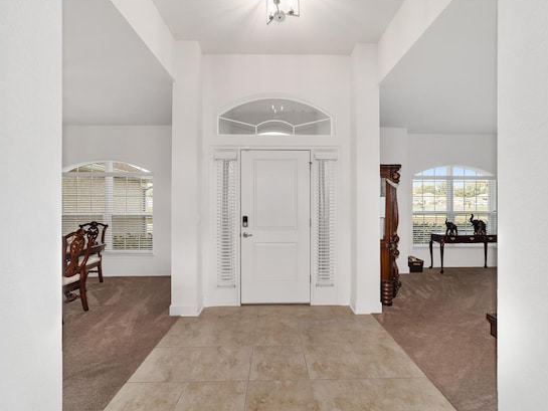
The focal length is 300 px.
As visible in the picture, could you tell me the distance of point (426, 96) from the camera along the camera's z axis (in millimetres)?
4127

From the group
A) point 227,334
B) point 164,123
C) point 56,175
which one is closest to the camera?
point 56,175

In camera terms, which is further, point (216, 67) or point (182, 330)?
point (216, 67)

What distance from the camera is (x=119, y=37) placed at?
106 inches

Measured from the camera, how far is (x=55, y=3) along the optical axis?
2.90 ft

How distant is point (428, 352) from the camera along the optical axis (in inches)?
103

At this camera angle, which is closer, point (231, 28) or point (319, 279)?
point (231, 28)

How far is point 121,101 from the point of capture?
4.49 meters

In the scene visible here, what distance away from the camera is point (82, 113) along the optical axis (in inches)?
198

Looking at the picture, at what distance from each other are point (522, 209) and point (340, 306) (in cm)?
314

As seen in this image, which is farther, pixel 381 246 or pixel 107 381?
pixel 381 246

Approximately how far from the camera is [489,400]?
6.40ft

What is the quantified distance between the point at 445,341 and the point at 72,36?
449 cm

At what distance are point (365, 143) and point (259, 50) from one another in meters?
1.74

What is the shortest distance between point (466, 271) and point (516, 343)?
5.60 m

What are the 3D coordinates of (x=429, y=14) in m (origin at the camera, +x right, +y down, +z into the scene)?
(1.28, -1.57, 2.41)

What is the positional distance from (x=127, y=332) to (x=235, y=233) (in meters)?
1.58

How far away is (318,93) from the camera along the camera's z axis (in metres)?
3.85

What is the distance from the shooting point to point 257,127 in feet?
12.9

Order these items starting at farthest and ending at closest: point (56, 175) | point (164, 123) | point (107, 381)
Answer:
point (164, 123), point (107, 381), point (56, 175)

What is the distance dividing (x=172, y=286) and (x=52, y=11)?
3091mm

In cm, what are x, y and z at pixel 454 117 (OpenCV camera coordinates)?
(312, -152, 504)

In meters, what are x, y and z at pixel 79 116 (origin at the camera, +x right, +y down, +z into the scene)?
(-3.31, -1.53, 5.18)
